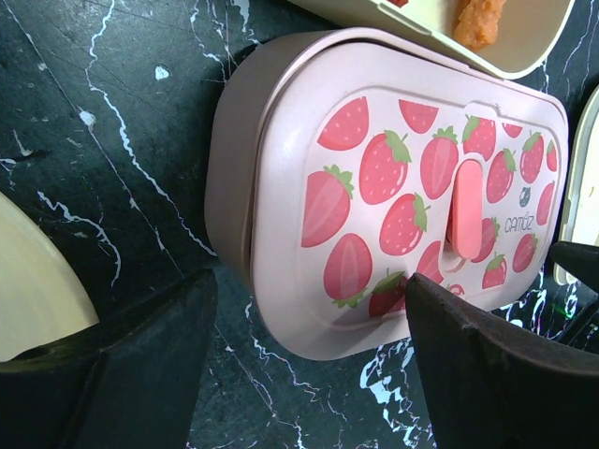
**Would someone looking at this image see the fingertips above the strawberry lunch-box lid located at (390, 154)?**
No.

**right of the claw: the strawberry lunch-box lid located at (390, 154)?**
yes

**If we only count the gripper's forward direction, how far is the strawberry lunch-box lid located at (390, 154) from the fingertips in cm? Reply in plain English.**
That'd be 1.8 centimeters.

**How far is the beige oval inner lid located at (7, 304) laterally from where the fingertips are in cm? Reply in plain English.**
Approximately 8.9 centimeters to the left.

